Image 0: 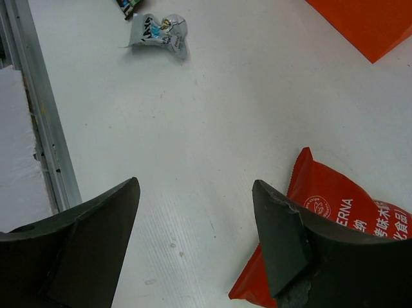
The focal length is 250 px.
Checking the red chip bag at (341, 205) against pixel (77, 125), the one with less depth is the red chip bag at (341, 205).
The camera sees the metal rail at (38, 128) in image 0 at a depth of 38.0 centimeters.
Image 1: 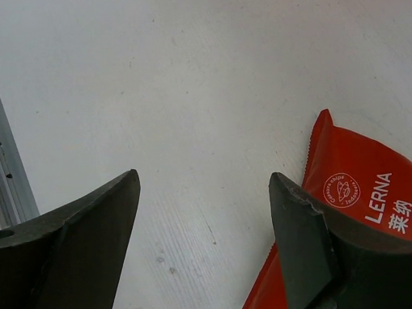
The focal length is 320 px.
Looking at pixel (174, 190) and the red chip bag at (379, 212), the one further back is pixel (174, 190).
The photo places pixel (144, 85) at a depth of 34.0 centimeters.
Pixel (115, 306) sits 30.7 centimeters from the camera.
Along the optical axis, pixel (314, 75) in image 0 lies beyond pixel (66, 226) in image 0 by 27.1 centimeters.
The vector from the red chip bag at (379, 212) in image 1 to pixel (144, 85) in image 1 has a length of 25.2 centimeters.
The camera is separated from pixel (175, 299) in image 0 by 30.8 centimeters.
